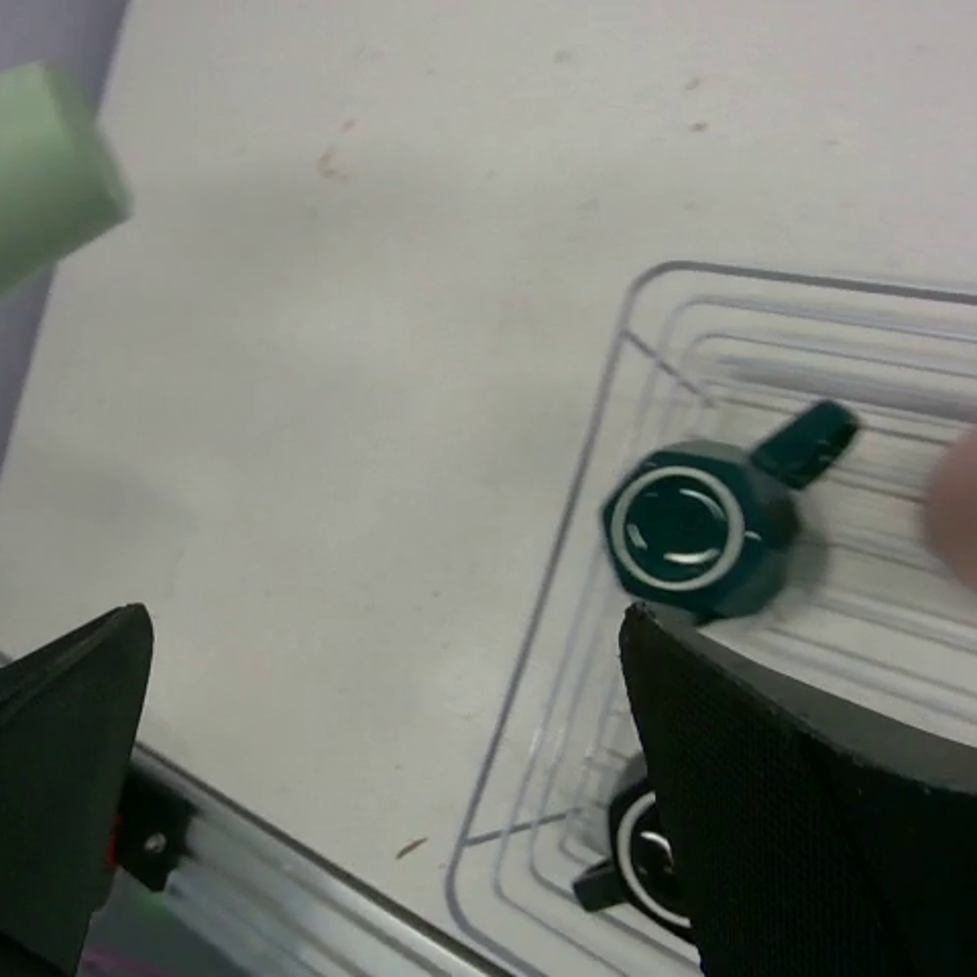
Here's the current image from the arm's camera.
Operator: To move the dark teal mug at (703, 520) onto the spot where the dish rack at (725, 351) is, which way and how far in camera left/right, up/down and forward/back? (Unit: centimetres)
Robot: 6.6 cm right; 8.8 cm up; 13.5 cm forward
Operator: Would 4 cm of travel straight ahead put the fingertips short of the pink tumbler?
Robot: yes
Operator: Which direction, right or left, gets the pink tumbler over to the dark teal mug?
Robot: left
